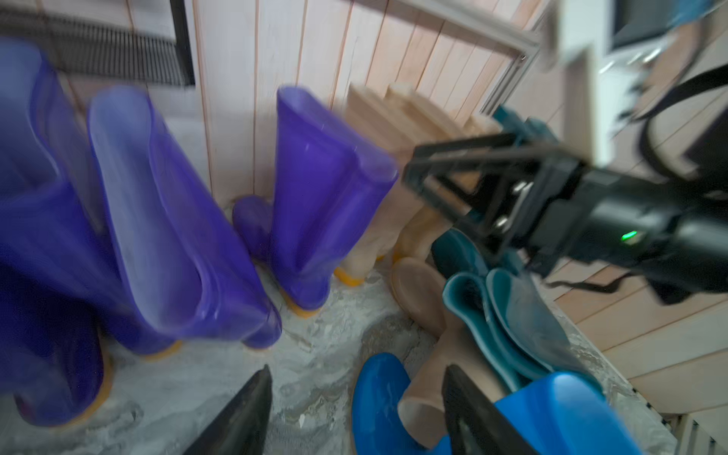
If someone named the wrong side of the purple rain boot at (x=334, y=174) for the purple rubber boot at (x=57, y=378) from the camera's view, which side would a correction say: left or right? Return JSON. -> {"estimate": "left"}
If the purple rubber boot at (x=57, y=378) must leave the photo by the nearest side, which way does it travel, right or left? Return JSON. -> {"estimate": "left"}
